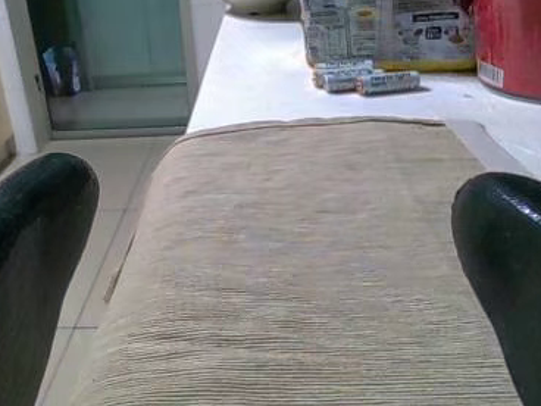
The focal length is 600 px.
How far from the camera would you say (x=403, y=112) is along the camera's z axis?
0.400 meters

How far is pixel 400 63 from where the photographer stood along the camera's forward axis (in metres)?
0.471

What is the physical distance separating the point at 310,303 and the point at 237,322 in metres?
0.028

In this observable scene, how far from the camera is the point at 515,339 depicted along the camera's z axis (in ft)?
0.300

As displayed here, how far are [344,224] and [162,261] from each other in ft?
0.268

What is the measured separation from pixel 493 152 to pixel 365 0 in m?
0.183

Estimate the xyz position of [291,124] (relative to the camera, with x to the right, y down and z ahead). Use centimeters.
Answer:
(1.3, -5.0, 37.5)

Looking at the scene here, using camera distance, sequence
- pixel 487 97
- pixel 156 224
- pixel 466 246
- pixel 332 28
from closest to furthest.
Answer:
pixel 466 246, pixel 156 224, pixel 487 97, pixel 332 28

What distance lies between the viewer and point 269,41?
57.7 centimetres

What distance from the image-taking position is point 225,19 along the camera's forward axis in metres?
0.685

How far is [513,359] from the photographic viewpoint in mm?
93

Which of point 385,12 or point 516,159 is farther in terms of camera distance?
point 385,12

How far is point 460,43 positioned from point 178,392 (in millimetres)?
368

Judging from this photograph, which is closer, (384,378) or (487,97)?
(384,378)

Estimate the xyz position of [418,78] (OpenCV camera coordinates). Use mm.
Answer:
(108, -92, 435)

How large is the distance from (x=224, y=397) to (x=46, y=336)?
0.104 metres

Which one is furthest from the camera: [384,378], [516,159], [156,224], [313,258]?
[516,159]

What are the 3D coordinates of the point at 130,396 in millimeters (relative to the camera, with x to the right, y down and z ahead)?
(-43, 58, 182)

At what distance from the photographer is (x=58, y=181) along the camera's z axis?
0.089 metres

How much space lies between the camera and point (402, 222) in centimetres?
26.7

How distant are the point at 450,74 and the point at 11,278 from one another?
44.5cm

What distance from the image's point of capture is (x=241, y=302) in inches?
8.65
